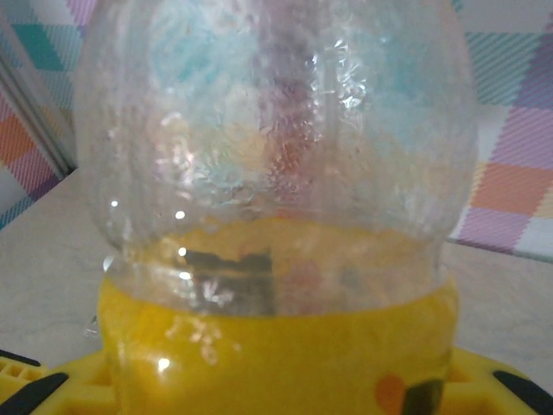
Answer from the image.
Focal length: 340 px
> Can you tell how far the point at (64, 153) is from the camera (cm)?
88.5 cm
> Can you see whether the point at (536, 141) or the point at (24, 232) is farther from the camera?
the point at (24, 232)
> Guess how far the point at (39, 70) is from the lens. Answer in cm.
71.2 cm
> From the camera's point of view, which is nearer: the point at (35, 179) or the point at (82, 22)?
the point at (82, 22)
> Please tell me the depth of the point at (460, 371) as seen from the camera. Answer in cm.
6.2 cm
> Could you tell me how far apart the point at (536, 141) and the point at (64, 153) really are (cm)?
100.1 cm
